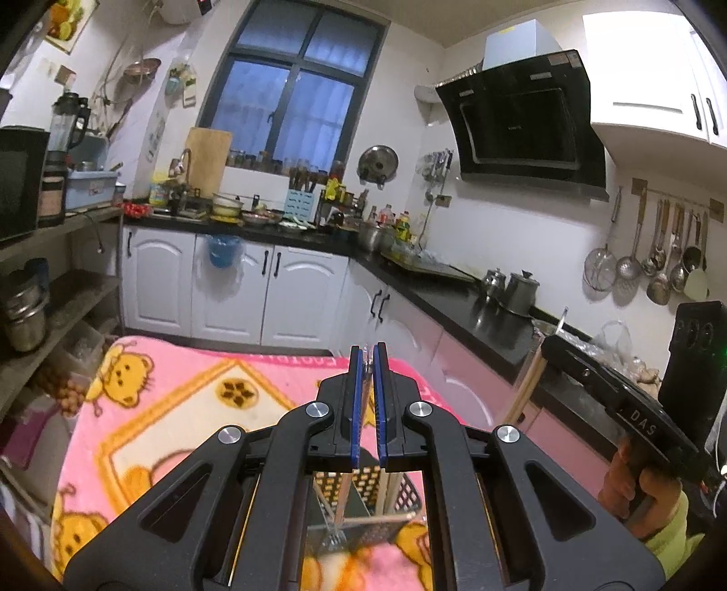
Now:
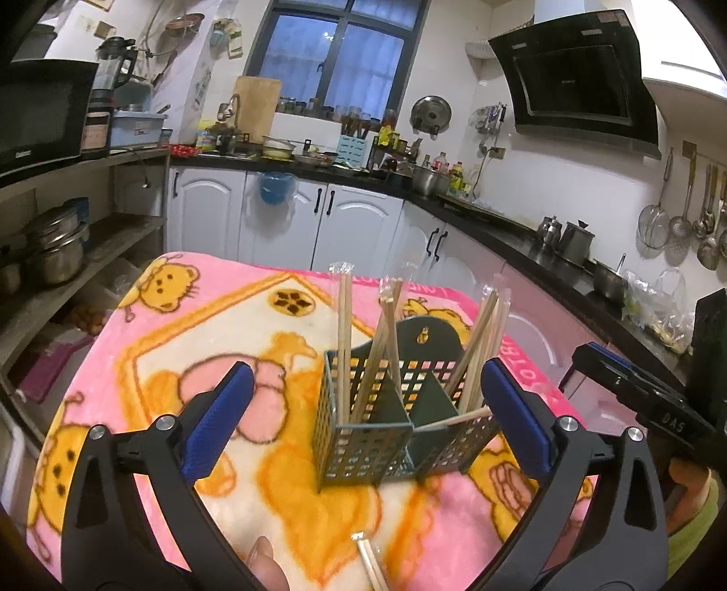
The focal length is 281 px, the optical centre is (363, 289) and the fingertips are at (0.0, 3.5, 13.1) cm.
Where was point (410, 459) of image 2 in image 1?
[344, 535]
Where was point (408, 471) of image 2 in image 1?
[341, 545]
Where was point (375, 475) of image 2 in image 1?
[314, 549]
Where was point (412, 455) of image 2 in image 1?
[345, 532]
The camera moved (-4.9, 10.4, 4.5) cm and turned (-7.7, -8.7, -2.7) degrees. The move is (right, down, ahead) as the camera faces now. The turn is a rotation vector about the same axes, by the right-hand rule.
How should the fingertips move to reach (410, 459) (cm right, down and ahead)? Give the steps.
Match in image 1: (344, 535)
Lens distortion: too large to triangulate
Estimated depth ≈ 25.7 cm
Right of the camera ≈ 5.1 cm
Down from the camera ≈ 18.3 cm
From the fingertips = (right, down, depth) − fingertips = (5.1, 18.3, 25.7) − (0.0, 3.5, 13.1) = (5.1, 14.8, 12.6) cm
Between the fingers? no
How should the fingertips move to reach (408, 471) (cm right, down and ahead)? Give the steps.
Match in image 1: (341, 545)
Lens distortion: too large to triangulate
Estimated depth ≈ 23.9 cm
Right of the camera ≈ 4.6 cm
Down from the camera ≈ 18.6 cm
From the fingertips = (right, down, depth) − fingertips = (4.6, 18.6, 23.9) − (0.0, 3.5, 13.1) = (4.6, 15.1, 10.8) cm
Between the fingers? no
